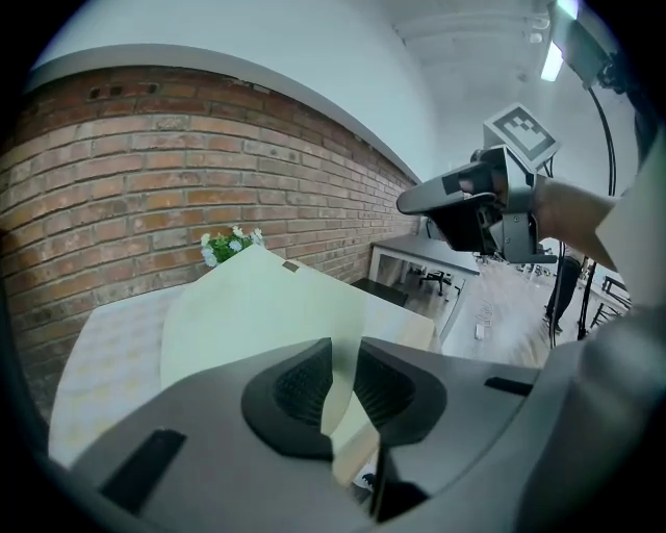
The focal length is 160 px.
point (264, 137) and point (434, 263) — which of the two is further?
point (434, 263)

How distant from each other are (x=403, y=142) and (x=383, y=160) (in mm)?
217

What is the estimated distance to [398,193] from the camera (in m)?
1.440

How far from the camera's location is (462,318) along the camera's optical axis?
156.8 centimetres

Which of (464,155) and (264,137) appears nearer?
(264,137)

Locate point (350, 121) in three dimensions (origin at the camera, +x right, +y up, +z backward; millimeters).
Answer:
(70, 671, -589)

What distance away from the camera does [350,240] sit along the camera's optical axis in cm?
102.3

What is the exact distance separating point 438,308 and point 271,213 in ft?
6.885

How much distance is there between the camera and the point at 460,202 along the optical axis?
128mm

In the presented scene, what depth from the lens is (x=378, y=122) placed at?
687 millimetres

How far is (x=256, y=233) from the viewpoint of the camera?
45.0 cm

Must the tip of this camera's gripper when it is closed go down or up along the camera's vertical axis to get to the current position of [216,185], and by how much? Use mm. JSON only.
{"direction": "up", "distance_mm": 301}

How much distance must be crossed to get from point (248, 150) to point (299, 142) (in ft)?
0.749

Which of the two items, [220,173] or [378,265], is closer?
[220,173]

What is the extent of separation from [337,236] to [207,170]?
0.699m

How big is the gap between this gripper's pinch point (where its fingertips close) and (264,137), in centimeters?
67.0

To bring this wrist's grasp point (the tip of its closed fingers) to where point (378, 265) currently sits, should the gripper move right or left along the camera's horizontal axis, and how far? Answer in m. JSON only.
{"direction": "right", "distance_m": 0.354}

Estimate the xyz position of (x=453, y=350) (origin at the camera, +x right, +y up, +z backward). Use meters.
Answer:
(1.082, -0.796, -1.140)

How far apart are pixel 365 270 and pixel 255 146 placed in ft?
3.677

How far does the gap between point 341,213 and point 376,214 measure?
1.420 feet

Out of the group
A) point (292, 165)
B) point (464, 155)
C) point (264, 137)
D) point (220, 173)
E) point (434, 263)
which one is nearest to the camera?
point (220, 173)

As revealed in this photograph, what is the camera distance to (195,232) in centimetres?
38.9

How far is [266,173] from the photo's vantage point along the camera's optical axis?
51.0cm

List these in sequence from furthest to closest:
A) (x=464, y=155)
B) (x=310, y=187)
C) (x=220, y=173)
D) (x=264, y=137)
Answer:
(x=464, y=155)
(x=310, y=187)
(x=264, y=137)
(x=220, y=173)

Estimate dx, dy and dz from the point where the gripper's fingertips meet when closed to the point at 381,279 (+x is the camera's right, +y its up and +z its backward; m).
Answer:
(0.464, -0.107, -1.462)

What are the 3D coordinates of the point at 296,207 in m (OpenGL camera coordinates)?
(-0.170, 0.244, -0.651)

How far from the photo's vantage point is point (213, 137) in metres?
0.335
